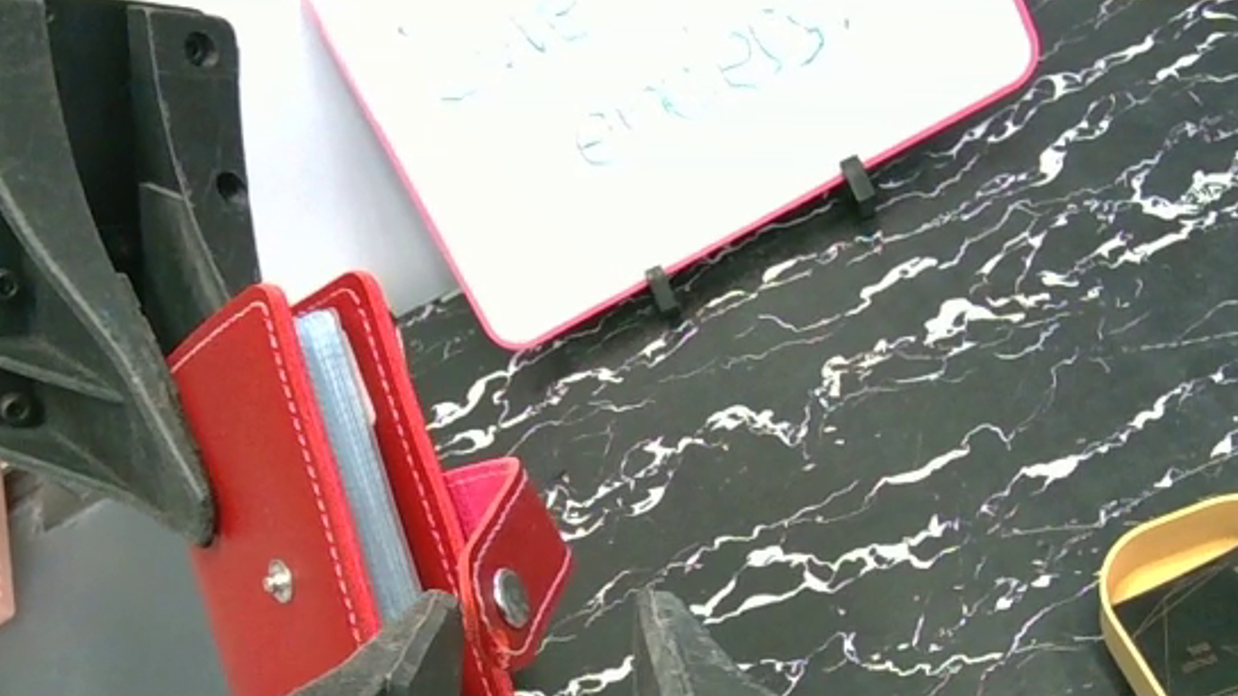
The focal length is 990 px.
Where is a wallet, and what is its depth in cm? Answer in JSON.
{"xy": [281, 562], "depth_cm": 18.6}
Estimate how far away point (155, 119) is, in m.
0.225
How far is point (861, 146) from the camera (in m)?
0.668
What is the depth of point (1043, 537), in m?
0.513
